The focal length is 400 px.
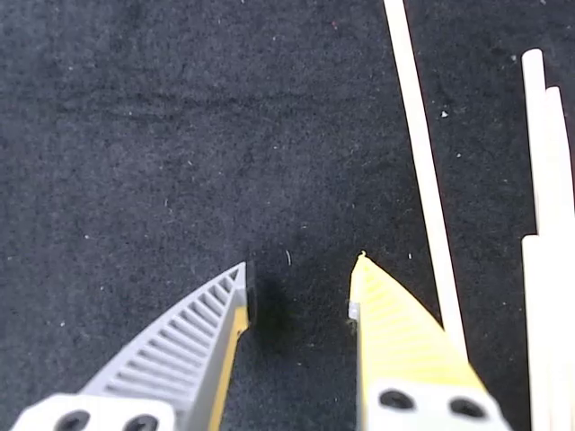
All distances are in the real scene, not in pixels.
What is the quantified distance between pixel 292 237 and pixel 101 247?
64mm

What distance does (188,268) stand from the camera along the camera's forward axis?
0.448 feet

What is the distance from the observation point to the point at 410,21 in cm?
14.5

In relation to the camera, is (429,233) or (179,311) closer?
(179,311)

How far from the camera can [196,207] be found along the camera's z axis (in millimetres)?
138

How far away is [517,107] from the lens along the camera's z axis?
0.14 m

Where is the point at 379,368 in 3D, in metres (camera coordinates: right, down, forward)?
(0.019, 0.032, 0.084)

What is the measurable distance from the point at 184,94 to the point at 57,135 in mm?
45

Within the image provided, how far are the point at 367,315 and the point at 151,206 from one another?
8.1 cm

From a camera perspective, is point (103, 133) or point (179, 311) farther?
point (103, 133)

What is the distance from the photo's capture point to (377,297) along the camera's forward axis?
0.349ft

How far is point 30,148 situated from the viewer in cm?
13.9

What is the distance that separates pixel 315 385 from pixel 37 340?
9.3 cm

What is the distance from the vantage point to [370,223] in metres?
0.14

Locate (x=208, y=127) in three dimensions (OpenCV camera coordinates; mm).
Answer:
(-27, -31, 140)

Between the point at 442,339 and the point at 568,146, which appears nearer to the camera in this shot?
the point at 442,339

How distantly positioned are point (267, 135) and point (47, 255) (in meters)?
0.08

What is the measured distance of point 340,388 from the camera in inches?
5.33

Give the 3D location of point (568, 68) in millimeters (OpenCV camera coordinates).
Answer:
(101, -53, 146)

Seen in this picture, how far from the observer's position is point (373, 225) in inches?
5.49

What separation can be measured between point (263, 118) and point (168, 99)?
0.110 ft
